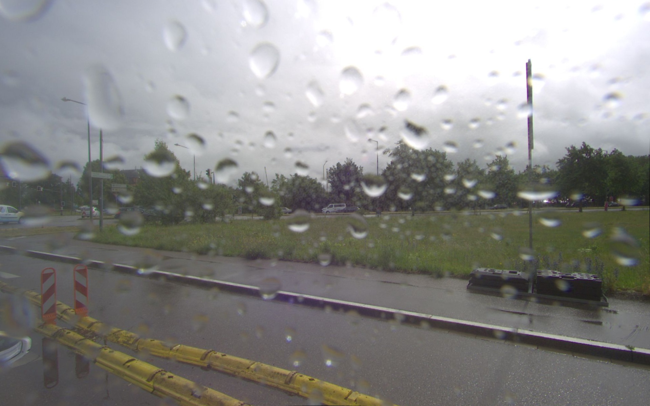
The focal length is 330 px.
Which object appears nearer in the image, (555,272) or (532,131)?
(532,131)

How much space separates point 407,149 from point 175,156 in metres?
29.0

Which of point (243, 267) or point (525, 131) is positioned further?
point (243, 267)

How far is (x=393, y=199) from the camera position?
7214 centimetres

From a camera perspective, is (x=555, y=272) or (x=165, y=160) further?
(x=165, y=160)

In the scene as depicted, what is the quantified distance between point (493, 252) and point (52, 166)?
22.7 metres

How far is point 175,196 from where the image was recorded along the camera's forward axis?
23.2m

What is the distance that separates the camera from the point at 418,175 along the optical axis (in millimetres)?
42356

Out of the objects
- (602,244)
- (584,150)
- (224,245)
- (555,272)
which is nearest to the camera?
(555,272)

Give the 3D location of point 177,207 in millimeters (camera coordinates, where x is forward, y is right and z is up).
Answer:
(23897, -10635, 82)

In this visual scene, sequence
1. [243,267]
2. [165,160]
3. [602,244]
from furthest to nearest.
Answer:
[165,160]
[602,244]
[243,267]

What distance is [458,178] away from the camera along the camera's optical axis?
7607cm

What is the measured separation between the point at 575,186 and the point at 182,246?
5846cm

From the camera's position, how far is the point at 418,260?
7.40 metres

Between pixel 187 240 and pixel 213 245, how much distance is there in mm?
1823

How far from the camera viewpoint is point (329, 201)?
244ft

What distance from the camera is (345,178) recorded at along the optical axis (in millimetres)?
67333

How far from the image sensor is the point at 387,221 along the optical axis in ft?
95.5

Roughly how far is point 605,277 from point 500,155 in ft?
276

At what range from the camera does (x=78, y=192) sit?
19.6 m

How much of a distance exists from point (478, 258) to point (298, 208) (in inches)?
2566

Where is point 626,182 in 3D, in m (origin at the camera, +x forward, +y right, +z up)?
(53.63, 48.65, 4.21)

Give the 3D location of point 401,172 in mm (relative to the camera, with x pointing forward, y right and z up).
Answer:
(42476, 9672, 4494)
